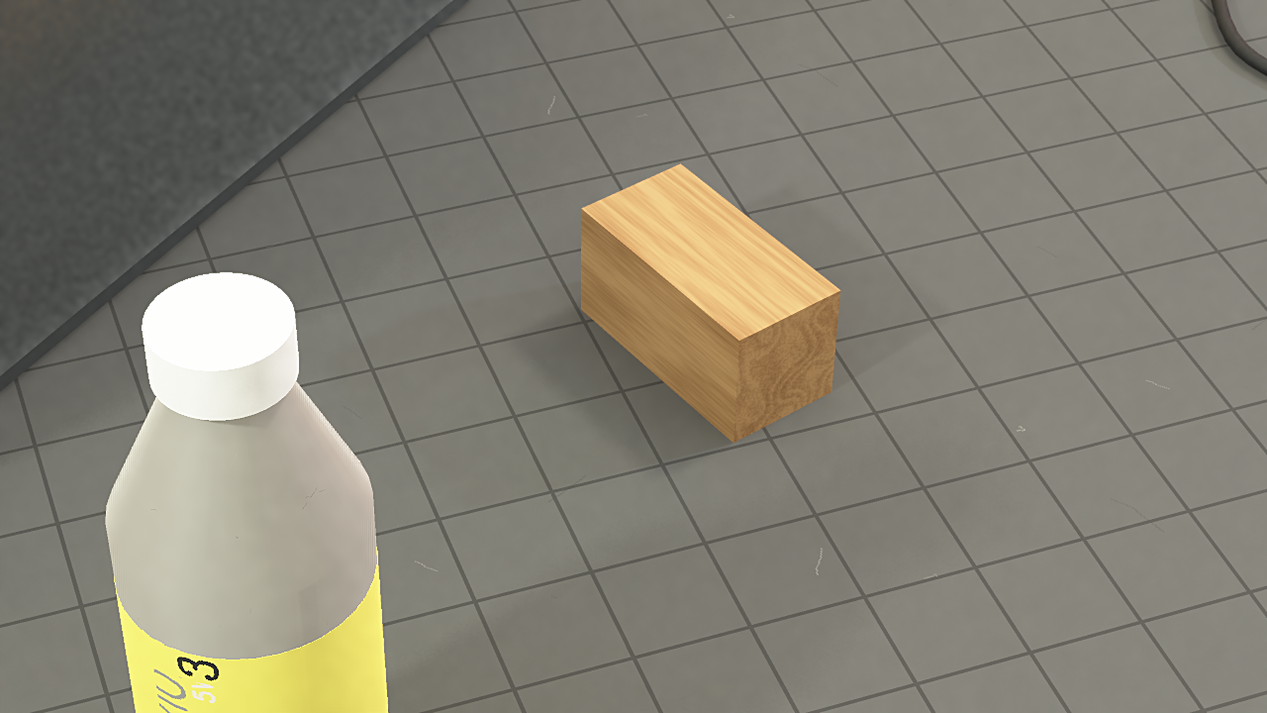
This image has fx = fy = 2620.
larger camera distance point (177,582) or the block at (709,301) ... The block at (709,301)
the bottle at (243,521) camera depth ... 52.6 cm
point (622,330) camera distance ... 76.8 cm
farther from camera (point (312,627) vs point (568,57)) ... Point (568,57)
